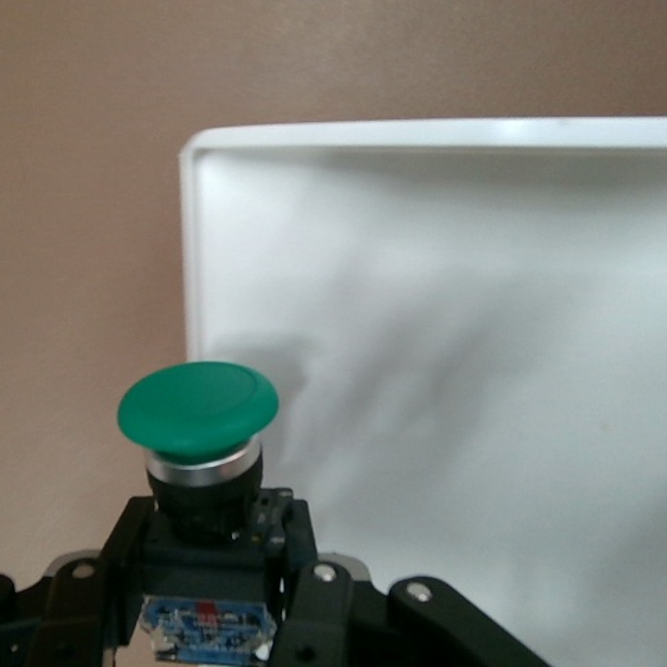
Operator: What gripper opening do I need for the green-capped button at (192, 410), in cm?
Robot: 3.7
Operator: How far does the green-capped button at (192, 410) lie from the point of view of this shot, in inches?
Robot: 5.0
